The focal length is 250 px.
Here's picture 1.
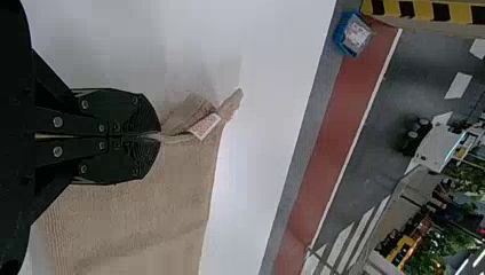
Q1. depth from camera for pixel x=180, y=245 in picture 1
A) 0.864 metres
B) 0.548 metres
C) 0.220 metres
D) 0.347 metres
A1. D

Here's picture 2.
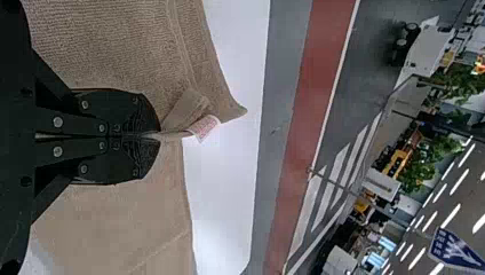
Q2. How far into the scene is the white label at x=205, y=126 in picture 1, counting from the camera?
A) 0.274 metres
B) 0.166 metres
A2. A

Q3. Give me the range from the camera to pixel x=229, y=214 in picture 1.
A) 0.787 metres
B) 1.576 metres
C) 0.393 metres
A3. C

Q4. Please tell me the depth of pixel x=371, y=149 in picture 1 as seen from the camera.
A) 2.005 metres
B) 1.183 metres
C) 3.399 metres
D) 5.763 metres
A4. C

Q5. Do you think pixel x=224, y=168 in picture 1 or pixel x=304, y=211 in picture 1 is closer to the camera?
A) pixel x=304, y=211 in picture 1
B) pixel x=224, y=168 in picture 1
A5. B

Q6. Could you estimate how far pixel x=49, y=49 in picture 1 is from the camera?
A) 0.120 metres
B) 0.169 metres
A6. B

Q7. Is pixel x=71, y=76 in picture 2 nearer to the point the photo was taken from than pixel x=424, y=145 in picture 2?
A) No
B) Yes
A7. B

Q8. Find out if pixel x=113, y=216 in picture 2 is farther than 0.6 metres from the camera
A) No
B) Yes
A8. A

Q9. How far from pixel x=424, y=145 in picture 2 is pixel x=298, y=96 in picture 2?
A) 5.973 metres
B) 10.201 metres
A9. B

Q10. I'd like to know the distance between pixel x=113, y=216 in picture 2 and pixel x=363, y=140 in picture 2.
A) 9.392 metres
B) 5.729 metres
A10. B

